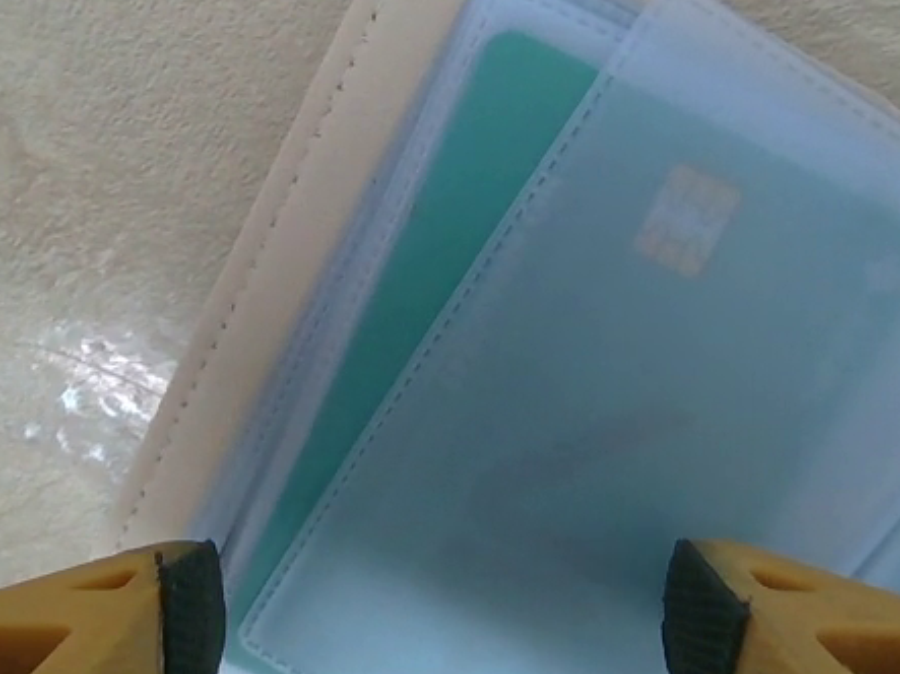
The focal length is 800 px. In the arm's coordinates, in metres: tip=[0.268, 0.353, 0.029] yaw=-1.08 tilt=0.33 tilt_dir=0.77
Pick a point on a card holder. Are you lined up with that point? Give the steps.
Card holder: at (305, 214)
Spot straight below the gripper: (449, 549)
Gap right in the image ≈ -0.019 m
Gap up in the image ≈ 0.042 m
Image right, in the arm's axes = (cos(yaw), sin(yaw)) = (cos(-1.08), sin(-1.08)) = (0.471, -0.882)
Image up, in the arm's axes = (-sin(yaw), cos(yaw)) = (0.882, 0.471)
Move = gap right × image right + gap up × image up = -0.019 × (0.471, -0.882) + 0.042 × (0.882, 0.471) = (0.028, 0.037) m
Target = tip + move = (0.268, 0.353) + (0.028, 0.037) = (0.296, 0.390) m
Distance to move = √(0.028² + 0.037²) = 0.046 m
Lined up (within 0.02 m)? 0.046 ≥ 0.02, so no
